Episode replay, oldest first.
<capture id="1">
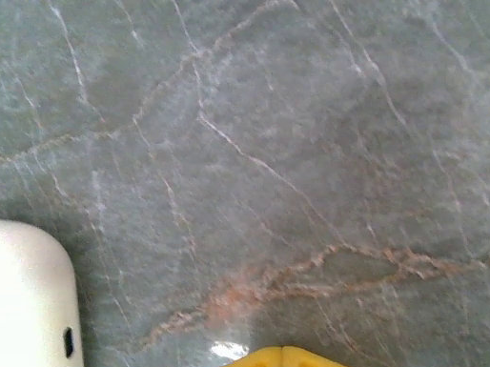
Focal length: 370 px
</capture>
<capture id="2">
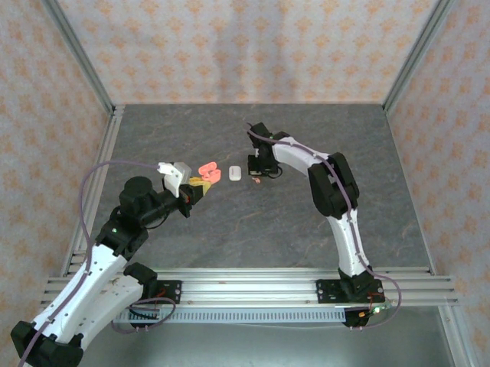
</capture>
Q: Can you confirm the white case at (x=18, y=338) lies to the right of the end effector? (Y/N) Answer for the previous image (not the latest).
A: N
